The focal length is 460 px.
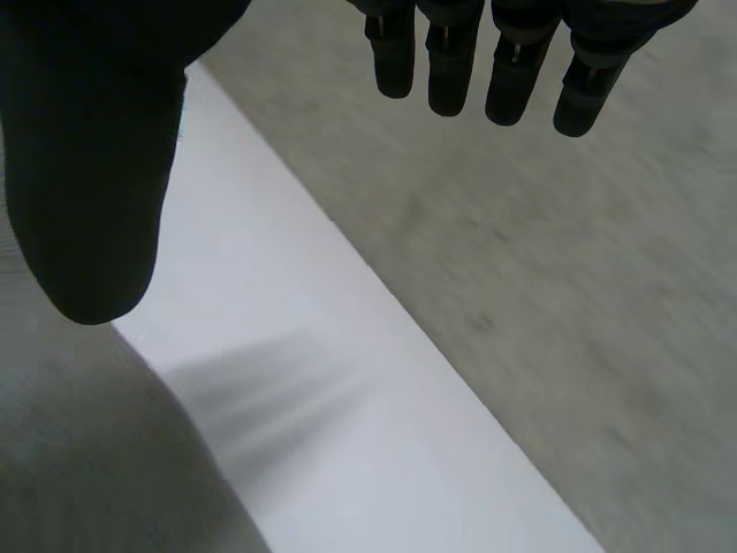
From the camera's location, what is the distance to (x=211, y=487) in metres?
0.252

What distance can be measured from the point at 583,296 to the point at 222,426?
0.454m

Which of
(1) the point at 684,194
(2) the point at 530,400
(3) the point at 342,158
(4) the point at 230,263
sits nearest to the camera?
(4) the point at 230,263

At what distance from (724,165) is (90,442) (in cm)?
62.3

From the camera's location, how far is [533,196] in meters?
0.573

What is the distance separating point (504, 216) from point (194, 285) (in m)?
0.402

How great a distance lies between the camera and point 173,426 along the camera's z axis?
0.262 m

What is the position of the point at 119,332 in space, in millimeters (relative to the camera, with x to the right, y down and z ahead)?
(-152, 37, 280)

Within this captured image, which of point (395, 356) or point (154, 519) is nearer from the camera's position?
point (154, 519)

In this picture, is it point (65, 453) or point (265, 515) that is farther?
point (265, 515)

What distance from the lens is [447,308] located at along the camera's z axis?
24.87 inches

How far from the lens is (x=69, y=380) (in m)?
0.241

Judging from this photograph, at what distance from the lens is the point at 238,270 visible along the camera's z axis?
0.419 meters

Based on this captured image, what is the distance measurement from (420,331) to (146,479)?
0.446 metres

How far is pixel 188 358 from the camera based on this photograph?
0.994 feet

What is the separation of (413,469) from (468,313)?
27.1cm

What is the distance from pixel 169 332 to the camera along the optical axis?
308mm

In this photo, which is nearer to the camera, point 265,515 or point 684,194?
point 265,515

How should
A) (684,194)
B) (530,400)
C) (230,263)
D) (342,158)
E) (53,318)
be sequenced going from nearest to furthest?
(53,318)
(230,263)
(684,194)
(530,400)
(342,158)

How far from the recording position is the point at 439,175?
24.60 inches

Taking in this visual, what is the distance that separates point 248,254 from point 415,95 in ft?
1.136

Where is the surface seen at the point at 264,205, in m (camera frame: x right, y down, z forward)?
(-0.123, -0.083, 0.560)

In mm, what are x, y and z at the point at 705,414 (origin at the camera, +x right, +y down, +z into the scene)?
(386, 160, 508)
